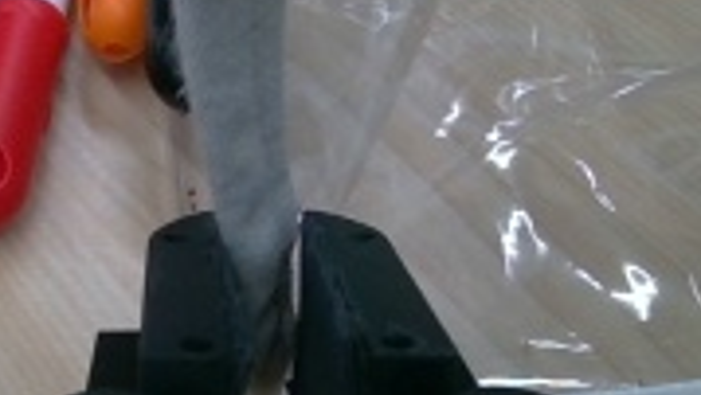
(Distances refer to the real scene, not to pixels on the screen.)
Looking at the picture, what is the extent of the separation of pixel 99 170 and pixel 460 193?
0.071m

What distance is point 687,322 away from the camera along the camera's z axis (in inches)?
6.82

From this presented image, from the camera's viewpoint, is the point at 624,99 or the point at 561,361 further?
the point at 624,99

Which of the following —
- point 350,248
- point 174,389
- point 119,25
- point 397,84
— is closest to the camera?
point 174,389

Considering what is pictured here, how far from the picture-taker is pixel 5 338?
0.441 feet

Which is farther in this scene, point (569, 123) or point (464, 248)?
point (569, 123)

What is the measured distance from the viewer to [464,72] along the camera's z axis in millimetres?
195

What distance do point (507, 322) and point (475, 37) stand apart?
7.1 cm

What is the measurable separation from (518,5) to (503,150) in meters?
0.045

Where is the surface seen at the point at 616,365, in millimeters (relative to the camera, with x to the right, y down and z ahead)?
(47, 30, 163)

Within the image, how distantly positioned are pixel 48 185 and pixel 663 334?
118 millimetres

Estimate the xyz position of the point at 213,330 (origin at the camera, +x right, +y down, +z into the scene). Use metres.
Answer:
(-0.013, 0.012, 0.077)

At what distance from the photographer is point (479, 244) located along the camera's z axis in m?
0.170

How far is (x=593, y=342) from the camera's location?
16.5 cm

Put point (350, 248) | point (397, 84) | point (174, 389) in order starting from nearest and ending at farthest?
point (174, 389) → point (350, 248) → point (397, 84)

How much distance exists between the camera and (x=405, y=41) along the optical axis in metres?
0.196

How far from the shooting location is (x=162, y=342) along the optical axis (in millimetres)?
74

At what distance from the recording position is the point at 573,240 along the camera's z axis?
0.581 feet

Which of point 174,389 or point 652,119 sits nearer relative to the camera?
point 174,389

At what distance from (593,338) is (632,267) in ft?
0.063

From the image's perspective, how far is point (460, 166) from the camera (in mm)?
180

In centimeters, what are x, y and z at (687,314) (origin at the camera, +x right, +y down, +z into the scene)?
(6.2, 2.2, 17.4)

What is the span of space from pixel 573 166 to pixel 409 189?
0.037 meters
